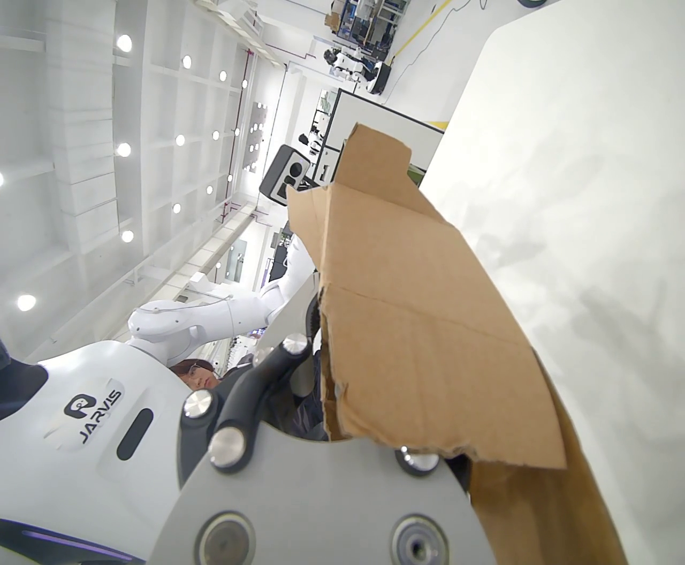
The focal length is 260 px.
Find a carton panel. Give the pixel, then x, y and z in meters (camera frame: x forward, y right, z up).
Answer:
[417, 331], at (0.076, 0.026, -0.019)

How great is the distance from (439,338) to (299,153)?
11.21 inches

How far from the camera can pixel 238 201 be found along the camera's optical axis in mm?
7137

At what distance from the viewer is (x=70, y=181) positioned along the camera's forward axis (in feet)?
12.239

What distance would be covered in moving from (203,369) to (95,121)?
5126mm

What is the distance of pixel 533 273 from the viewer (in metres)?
0.263

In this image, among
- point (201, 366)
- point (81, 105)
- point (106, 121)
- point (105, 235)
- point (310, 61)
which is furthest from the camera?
point (310, 61)

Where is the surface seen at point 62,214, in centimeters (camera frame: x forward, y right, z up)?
(383.5, -431.1, 88.5)

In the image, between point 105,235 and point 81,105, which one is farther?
point 105,235

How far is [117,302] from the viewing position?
183.55 inches

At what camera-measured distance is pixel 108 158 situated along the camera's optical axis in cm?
423.3

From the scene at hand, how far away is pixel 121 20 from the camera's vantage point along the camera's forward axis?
11.439 ft

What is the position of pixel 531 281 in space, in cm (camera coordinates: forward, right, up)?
(26.3, 21.6, -1.3)

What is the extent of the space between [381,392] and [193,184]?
713.6 cm

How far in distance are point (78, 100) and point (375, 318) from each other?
568.8cm

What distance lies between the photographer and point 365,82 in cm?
428.5

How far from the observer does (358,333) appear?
71 millimetres

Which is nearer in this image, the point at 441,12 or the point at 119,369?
the point at 119,369
